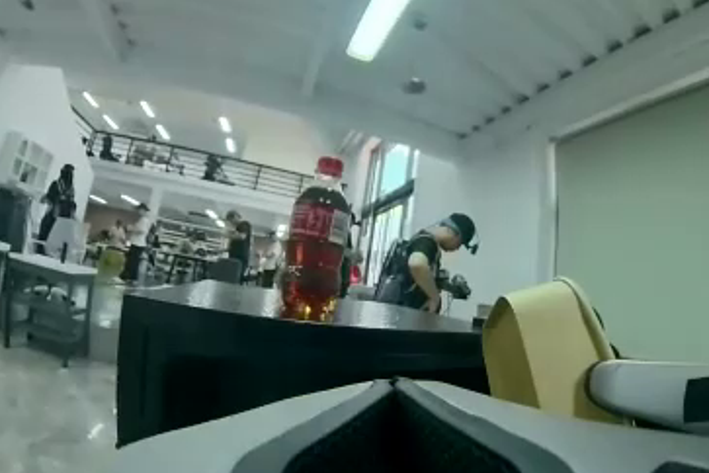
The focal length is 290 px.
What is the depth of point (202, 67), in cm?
225.6
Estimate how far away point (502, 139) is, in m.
2.615
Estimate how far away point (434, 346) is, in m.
0.249
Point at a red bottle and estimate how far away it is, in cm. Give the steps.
Pixel: (309, 274)
Endpoints: (290, 234), (344, 243)
Size in the image = sqrt((344 - 290)**2 + (243 - 234)**2) = 55 px
Physical size ~ 5.3 cm
Depth = focal length * physical size / size in the image = 290 * 5.3 / 55 = 27.9 cm
